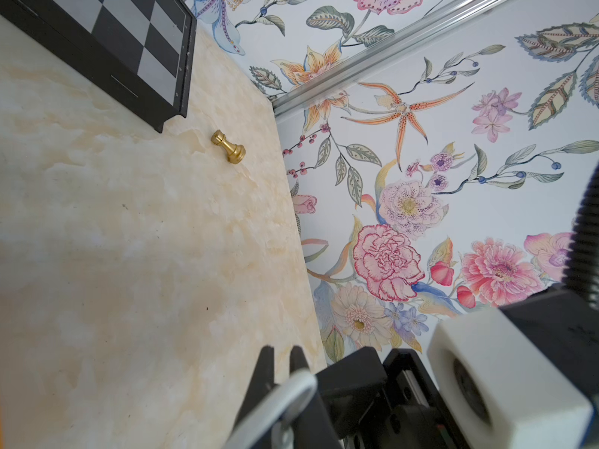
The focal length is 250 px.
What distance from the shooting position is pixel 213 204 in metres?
0.309

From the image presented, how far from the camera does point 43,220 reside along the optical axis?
5.88 inches

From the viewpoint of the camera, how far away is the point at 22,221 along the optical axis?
14.0cm

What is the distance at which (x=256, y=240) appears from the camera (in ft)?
1.256

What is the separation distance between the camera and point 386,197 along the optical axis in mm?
571

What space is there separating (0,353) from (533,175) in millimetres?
691

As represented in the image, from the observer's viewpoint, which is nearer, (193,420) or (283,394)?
(283,394)

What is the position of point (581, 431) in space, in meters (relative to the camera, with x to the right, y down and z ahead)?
(0.062, 0.043, 0.061)

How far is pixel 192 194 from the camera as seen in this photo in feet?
0.914

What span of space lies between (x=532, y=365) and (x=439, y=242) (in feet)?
1.669

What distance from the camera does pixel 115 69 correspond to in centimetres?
19.2

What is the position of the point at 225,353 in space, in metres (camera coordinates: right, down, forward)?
(-0.080, 0.128, 0.266)

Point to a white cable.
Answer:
(288, 393)

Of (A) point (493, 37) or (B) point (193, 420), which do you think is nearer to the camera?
(B) point (193, 420)

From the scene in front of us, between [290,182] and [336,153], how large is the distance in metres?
0.136

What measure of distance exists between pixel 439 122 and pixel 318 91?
0.928 ft

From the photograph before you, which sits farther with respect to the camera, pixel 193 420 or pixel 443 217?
pixel 443 217

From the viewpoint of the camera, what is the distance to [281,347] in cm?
37.1
